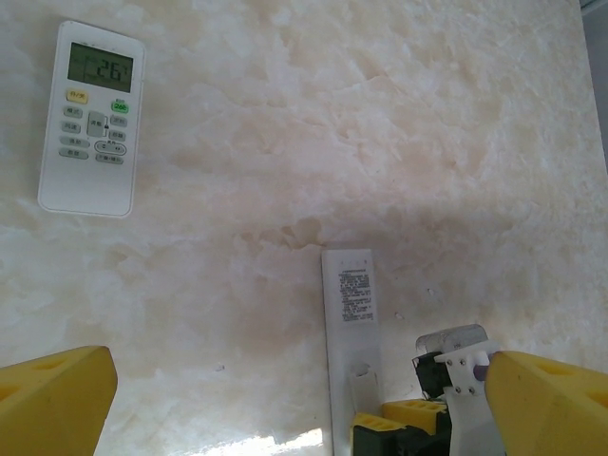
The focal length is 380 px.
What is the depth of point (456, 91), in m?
0.46
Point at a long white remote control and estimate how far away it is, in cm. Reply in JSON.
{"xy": [87, 175], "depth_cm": 24.0}
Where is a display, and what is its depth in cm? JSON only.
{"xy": [96, 66], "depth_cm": 25.1}
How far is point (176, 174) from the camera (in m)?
0.28
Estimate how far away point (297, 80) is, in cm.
34.6
